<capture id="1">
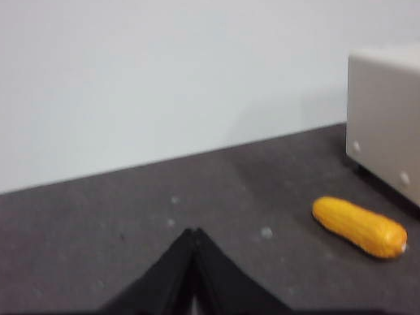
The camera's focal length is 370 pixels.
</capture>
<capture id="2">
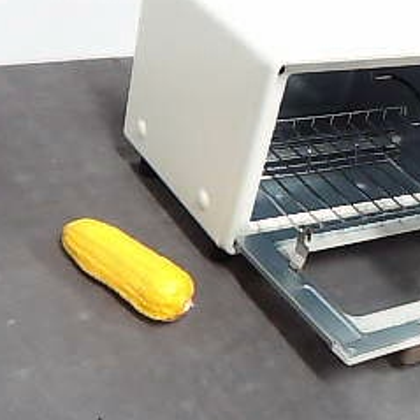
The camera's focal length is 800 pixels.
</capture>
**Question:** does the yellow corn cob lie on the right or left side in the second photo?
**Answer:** left

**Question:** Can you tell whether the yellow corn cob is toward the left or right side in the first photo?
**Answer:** right

